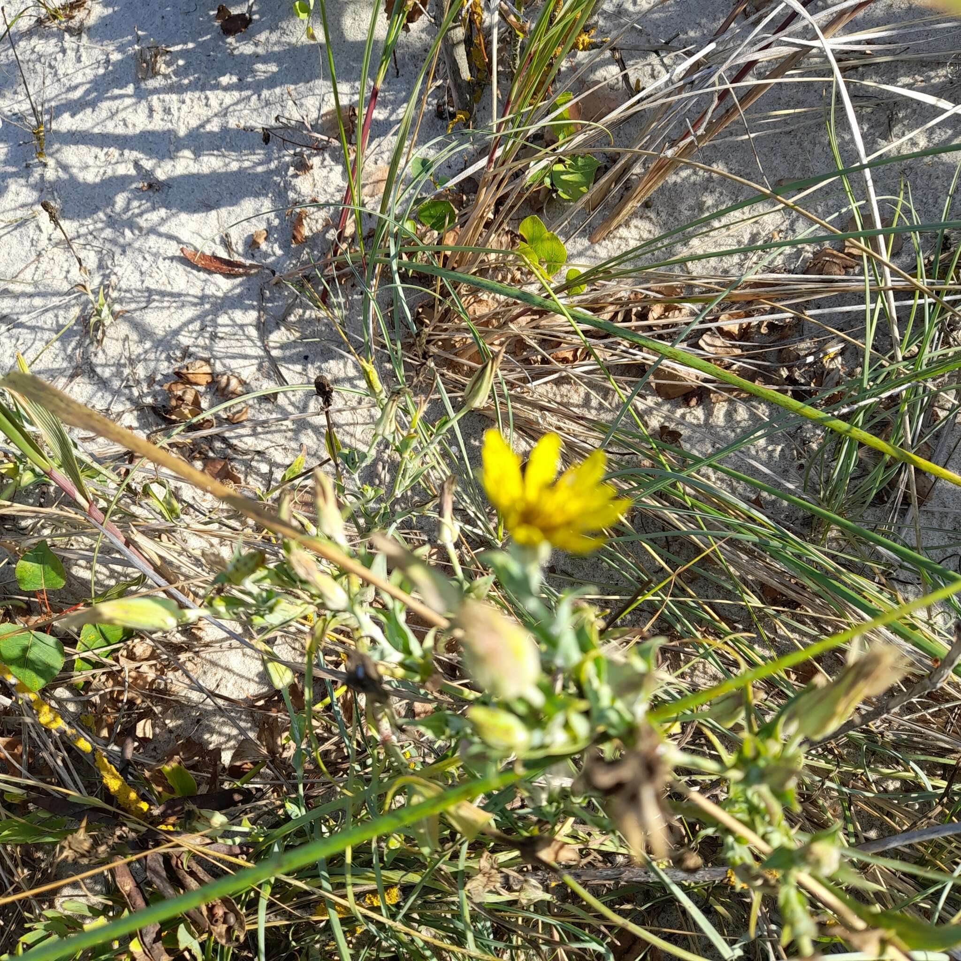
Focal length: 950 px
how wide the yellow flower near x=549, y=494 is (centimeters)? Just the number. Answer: 3.5
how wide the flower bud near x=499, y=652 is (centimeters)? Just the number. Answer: 1.5
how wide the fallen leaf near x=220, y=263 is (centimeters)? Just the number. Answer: 0.9
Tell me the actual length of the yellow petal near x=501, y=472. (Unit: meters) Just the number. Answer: 0.021
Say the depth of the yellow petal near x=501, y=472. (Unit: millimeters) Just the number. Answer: 234
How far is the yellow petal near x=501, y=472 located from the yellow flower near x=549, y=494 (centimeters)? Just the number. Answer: 1.7
